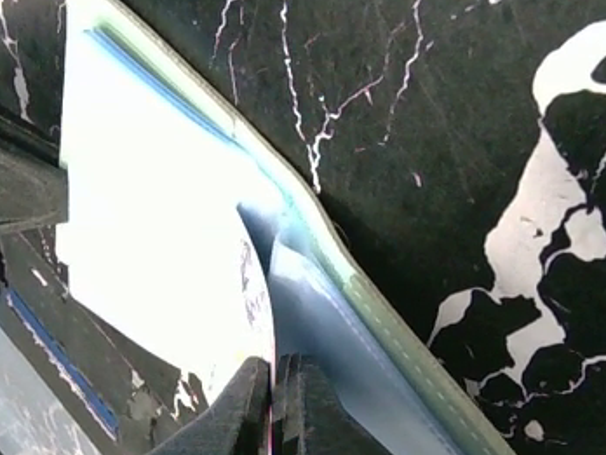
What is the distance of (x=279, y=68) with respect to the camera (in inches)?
5.26

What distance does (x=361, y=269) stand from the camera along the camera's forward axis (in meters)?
0.140

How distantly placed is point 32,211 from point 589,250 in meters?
0.160

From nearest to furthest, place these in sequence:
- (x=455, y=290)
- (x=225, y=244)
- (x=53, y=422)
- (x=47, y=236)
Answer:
(x=455, y=290)
(x=225, y=244)
(x=47, y=236)
(x=53, y=422)

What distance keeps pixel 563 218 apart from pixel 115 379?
239 millimetres

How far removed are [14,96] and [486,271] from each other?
0.605 feet

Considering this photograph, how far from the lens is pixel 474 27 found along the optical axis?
0.100m

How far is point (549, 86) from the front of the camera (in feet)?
0.312

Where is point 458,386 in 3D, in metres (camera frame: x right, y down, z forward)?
(0.031, 0.031, 0.133)

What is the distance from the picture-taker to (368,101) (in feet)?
0.396

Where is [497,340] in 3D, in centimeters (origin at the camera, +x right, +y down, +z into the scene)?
(3.5, 2.0, 12.1)

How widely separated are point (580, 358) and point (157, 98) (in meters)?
0.106

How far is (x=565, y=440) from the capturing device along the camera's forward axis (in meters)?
0.119

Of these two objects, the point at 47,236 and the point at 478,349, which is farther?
the point at 47,236

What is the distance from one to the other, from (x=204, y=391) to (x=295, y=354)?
0.083 metres

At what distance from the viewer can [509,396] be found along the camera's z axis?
12.4 cm

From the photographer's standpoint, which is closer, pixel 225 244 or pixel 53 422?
pixel 225 244

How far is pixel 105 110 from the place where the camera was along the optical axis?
0.178m

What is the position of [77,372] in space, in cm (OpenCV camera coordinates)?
(-11.2, 7.2, 33.8)

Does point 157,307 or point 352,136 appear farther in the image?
point 157,307

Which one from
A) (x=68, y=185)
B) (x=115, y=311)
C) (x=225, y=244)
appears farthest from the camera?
(x=115, y=311)

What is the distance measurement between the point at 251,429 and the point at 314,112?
2.39 inches

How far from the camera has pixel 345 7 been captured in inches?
4.56
